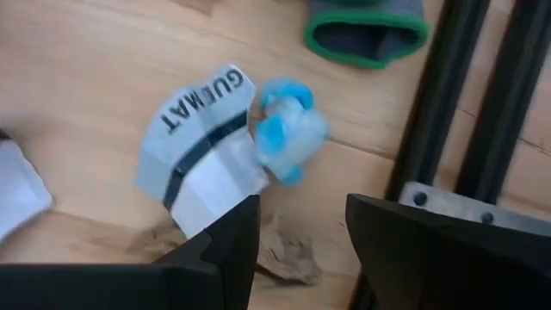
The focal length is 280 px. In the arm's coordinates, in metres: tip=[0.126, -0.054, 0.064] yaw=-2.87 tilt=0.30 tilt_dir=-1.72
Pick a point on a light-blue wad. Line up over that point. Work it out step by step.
Light-blue wad: pixel (288, 133)
Going straight down, the gripper lands at: (281, 177)
Gap right in the image ≈ 0.003 m
Gap up in the image ≈ 0.027 m
Image right, in the arm's axes = (cos(yaw), sin(yaw)) = (cos(-2.87), sin(-2.87)) = (-0.963, -0.268)
Image up, in the arm's axes = (-sin(yaw), cos(yaw)) = (0.268, -0.963)
Move = gap right × image right + gap up × image up = 0.003 × (-0.963, -0.268) + 0.027 × (0.268, -0.963) = (0.004, -0.027) m
New position = tip + move = (0.126, -0.054) + (0.004, -0.027) = (0.130, -0.081) m
Length of the move = √(0.004² + (-0.027)²) = 0.027 m
Already lined up (within 0.02 m)? 0.027 ≥ 0.02, so no
